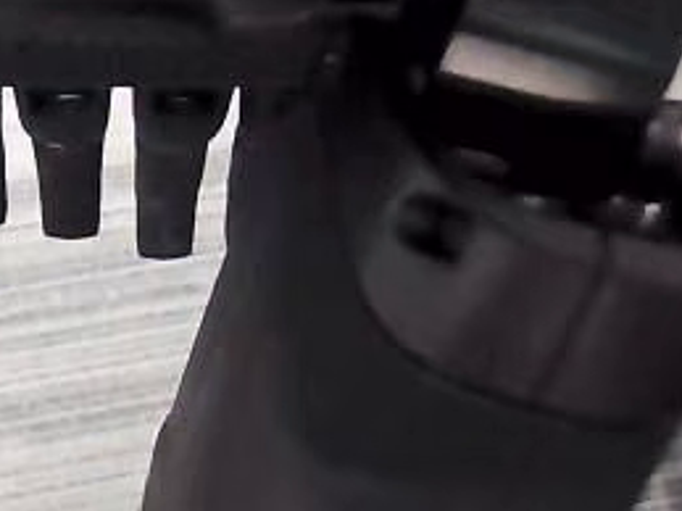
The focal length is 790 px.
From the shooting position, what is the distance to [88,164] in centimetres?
12.5

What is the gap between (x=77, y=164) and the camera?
0.123 m

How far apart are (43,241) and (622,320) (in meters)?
0.608

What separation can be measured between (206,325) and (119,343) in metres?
0.538

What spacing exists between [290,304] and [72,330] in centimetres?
56.6

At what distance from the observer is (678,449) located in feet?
2.363

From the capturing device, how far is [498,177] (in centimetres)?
6.7

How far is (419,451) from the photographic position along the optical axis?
0.075m

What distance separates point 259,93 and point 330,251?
1.7cm

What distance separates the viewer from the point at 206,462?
0.096 meters

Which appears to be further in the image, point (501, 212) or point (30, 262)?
point (30, 262)

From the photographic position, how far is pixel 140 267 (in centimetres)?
63.1

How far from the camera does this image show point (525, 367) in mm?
68

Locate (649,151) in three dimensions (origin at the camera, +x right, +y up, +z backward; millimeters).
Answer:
(23, 8, -69)

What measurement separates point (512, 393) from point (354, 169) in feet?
0.073

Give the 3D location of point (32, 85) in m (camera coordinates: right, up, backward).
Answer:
(-0.034, 0.019, -0.082)

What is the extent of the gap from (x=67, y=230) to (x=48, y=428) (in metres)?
0.484

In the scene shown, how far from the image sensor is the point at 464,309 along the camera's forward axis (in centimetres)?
6.6

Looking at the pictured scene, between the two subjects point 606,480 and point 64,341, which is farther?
point 64,341

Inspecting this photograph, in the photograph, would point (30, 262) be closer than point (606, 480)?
No

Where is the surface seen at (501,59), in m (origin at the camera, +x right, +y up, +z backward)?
(0.012, 0.015, -0.066)
